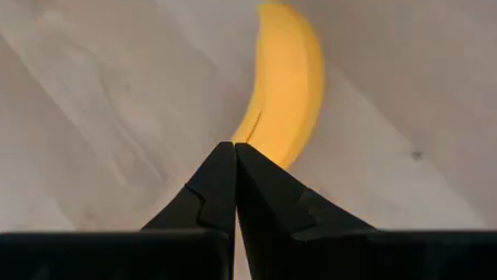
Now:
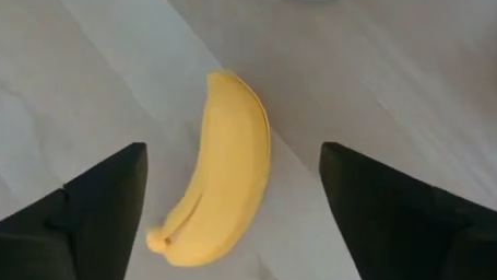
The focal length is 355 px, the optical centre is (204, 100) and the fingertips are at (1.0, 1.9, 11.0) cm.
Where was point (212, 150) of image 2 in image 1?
[268, 70]
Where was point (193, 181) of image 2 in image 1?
[252, 101]
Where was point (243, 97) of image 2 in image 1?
[292, 18]
